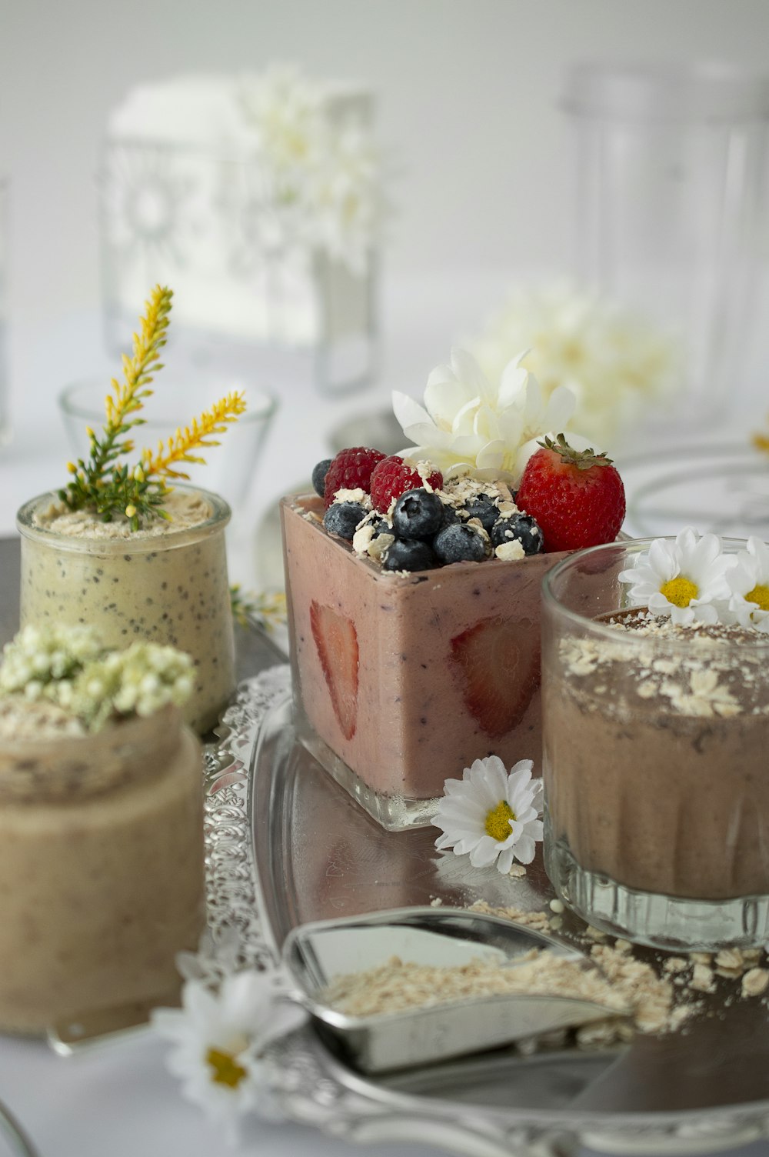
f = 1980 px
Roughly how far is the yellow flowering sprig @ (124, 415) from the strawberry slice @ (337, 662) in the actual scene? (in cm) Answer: 9.7 centimeters
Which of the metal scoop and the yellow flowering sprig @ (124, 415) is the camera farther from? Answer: the yellow flowering sprig
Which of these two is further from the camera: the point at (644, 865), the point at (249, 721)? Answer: the point at (249, 721)
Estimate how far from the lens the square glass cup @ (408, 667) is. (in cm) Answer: 52.5 centimeters
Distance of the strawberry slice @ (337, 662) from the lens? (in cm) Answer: 55.4 centimeters
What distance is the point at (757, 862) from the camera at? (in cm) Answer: 48.9 centimeters
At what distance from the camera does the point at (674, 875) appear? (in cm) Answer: 49.2 centimeters
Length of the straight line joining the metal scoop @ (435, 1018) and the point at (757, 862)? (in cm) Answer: 9.2 centimeters
